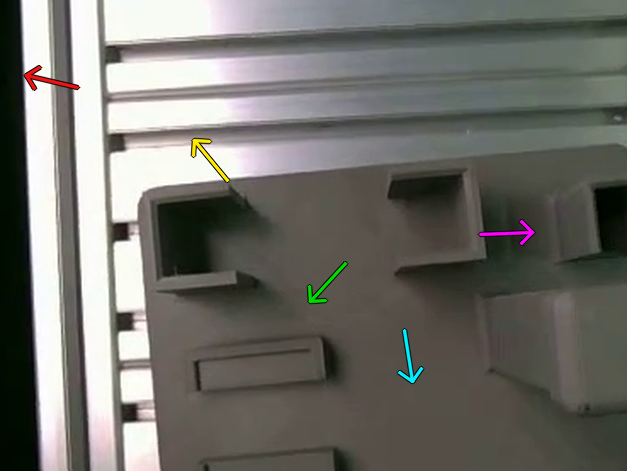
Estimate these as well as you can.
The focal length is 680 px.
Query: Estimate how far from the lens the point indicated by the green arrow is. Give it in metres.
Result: Roughly 0.287 m
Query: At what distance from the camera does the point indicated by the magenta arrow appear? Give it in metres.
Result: Roughly 0.285 m
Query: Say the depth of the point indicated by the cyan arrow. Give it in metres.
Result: Roughly 0.280 m
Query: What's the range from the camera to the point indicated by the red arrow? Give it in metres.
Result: Roughly 0.313 m
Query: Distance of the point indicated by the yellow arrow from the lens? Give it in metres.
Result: Roughly 0.307 m
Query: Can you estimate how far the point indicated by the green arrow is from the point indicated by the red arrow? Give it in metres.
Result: Roughly 0.162 m
